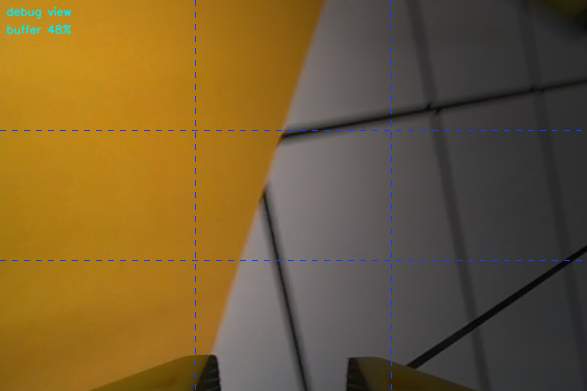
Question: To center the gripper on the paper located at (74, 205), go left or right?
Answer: Left

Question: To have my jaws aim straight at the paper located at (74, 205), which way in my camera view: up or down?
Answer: Up

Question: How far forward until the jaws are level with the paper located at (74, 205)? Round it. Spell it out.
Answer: Five centimetres

